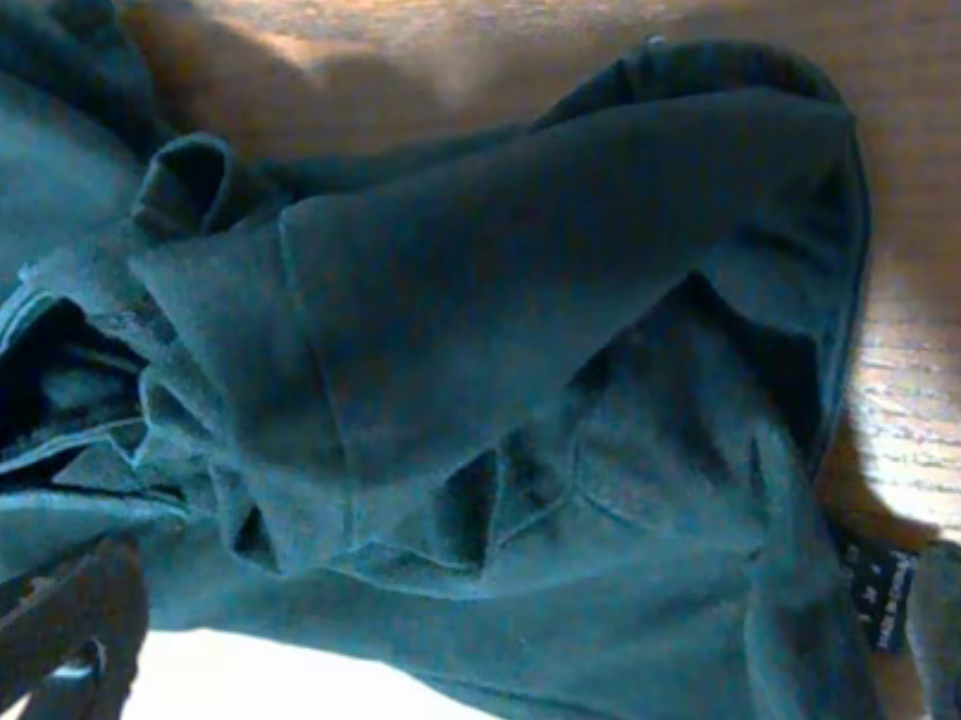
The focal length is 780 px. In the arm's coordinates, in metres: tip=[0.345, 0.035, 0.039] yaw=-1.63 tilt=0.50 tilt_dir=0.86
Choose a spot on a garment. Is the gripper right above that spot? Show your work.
Garment: at (430, 377)
Where the gripper would land: (607, 507)
Gap right in the picture: about -0.020 m
Gap up in the picture: about 0.023 m
Picture right, in the arm's axes = (cos(yaw), sin(yaw)) = (cos(-1.63), sin(-1.63)) = (-0.059, -0.998)
Picture up, in the arm's axes = (-sin(yaw), cos(yaw)) = (0.998, -0.059)
Move = gap right * picture right + gap up * picture up = -0.020 * (-0.059, -0.998) + 0.023 * (0.998, -0.059) = (0.024, 0.019) m
Goal = tip + move = (0.345, 0.035) + (0.024, 0.019) = (0.369, 0.054) m
Length of the move = sqrt(0.024^2 + 0.019^2) = 0.031 m
Lined up (within 0.02 m)? 0.031 >= 0.02, so no
